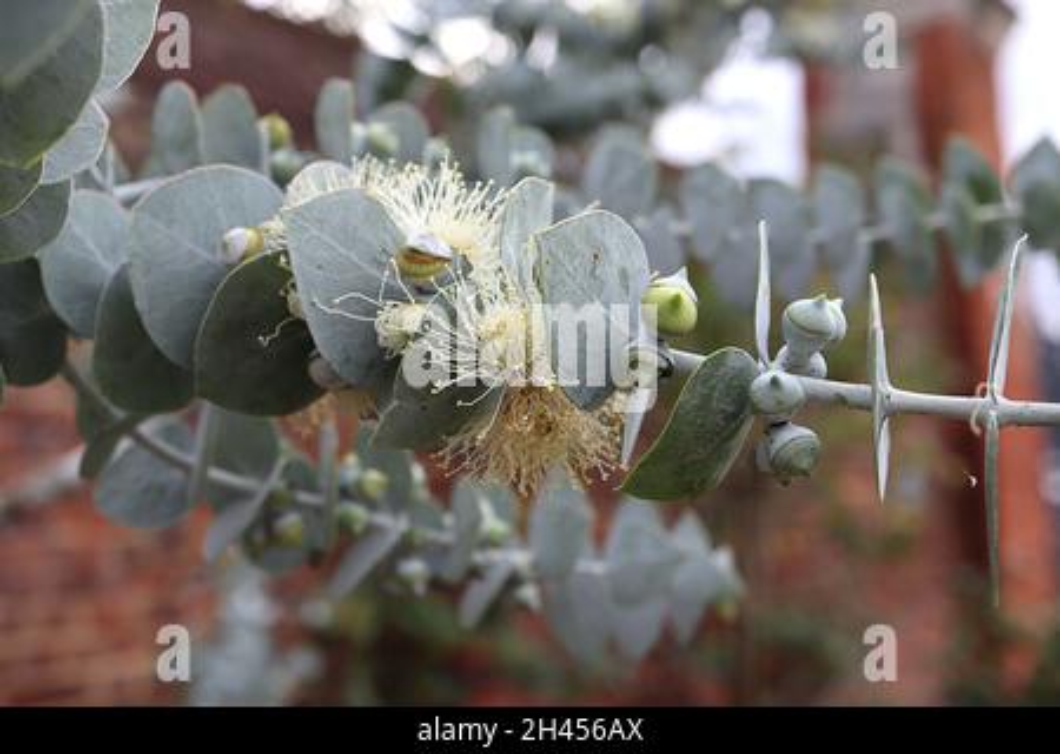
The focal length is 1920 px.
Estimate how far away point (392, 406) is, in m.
0.34
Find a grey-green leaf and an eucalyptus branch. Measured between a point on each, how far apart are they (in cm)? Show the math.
Grey-green leaf: at (189, 248), depth ≈ 37.5 cm
Eucalyptus branch: at (312, 500), depth ≈ 47.1 cm
Offset in the image plane ≈ 5.7 cm
Depth offset = 47.1 - 37.5 = 9.6 cm
Distance = √(offset in the image plane² + depth offset²) = √(5.7² + 9.6²) = 11.2 cm
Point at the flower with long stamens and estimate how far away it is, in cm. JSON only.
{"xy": [517, 382], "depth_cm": 34.3}
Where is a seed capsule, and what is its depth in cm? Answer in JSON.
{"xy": [672, 305], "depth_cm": 33.5}
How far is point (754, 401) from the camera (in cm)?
33.1
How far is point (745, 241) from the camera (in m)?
0.55
